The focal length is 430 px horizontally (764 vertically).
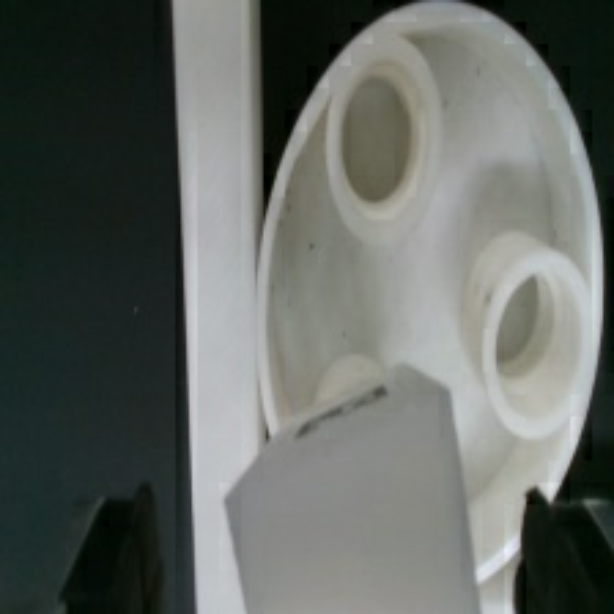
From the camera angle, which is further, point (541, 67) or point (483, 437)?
point (483, 437)

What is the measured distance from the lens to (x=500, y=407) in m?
0.14

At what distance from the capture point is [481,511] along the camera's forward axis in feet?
0.49

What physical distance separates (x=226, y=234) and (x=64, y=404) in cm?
8.3

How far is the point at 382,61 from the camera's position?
0.12 m

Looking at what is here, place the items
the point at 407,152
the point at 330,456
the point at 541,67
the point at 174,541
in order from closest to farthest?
the point at 330,456
the point at 541,67
the point at 407,152
the point at 174,541

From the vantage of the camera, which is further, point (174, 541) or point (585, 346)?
point (174, 541)

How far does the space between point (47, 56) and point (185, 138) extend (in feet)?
0.20

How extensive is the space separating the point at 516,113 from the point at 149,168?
0.12 m

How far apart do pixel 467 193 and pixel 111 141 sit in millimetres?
121

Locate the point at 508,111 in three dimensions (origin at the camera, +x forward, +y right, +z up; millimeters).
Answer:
(138, 63, 34)

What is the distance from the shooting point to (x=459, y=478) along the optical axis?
68mm

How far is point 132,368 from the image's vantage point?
6.27 inches

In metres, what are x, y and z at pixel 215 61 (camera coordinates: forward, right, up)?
(0.118, -0.026, 0.037)

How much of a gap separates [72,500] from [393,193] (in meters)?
0.14

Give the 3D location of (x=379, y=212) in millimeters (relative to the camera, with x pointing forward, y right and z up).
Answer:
(133, 21, 15)

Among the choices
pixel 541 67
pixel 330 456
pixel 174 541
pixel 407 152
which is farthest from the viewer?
pixel 174 541

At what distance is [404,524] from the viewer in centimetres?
6.8

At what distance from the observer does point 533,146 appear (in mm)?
140

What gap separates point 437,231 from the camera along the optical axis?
147mm

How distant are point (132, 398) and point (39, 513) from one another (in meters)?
0.05

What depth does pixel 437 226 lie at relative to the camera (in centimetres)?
14.6

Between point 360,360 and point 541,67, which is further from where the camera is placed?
point 360,360
